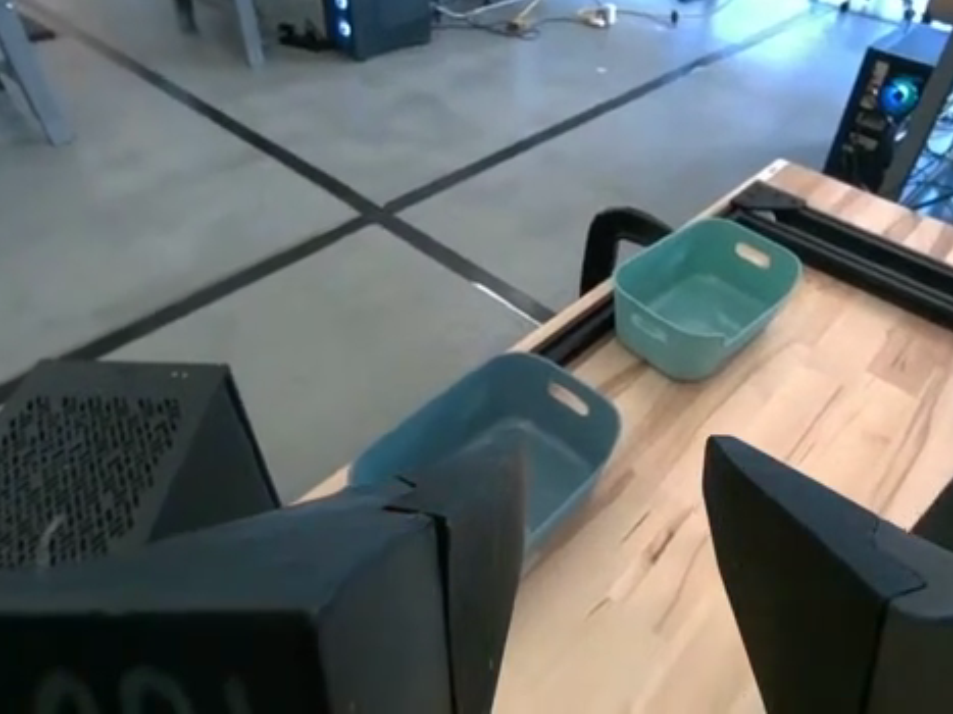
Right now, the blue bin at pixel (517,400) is 35.6 cm from the gripper tips.
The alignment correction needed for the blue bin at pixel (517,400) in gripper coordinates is 3.7 cm to the left and 13.4 cm down.
